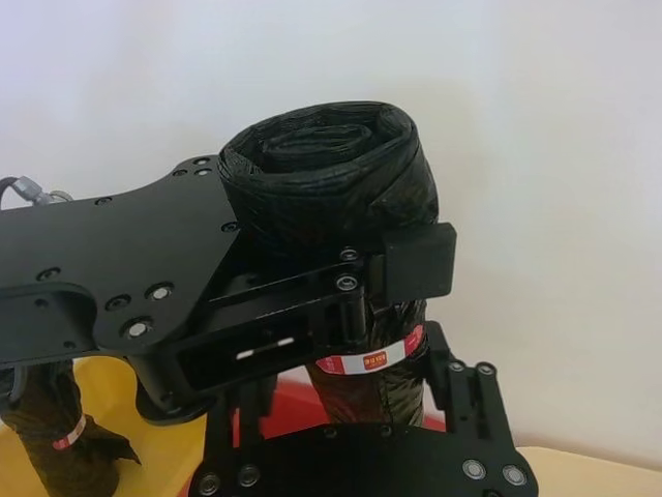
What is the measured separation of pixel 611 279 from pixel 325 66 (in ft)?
0.670

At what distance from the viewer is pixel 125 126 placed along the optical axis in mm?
301

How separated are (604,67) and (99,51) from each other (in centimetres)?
30.7

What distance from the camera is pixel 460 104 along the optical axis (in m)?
0.218

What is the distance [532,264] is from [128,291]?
0.747 feet

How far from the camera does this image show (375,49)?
0.716 ft

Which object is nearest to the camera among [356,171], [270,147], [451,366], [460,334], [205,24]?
[356,171]

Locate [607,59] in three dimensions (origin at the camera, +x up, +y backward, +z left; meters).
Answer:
(0.088, -0.186, -0.127)

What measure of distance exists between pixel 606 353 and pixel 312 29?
0.868 ft

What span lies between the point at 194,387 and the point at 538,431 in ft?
0.991

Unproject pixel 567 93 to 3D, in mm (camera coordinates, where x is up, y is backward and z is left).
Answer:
(76, -198, -115)

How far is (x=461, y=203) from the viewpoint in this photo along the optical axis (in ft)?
0.794

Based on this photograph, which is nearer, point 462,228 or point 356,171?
point 356,171

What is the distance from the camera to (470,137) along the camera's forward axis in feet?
0.733

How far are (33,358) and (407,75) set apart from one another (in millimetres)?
205

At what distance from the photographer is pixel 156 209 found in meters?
0.113

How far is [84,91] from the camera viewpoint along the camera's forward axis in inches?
11.80

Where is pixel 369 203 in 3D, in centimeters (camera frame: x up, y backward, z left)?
(1.0, -9.1, -0.8)

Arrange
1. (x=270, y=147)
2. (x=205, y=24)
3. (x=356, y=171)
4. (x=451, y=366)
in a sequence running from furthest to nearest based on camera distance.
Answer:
(x=205, y=24) → (x=451, y=366) → (x=270, y=147) → (x=356, y=171)

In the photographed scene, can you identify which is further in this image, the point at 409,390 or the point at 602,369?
the point at 602,369

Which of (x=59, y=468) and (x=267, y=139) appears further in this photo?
(x=59, y=468)

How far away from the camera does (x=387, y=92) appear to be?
0.227m

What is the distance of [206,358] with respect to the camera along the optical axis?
8.5cm
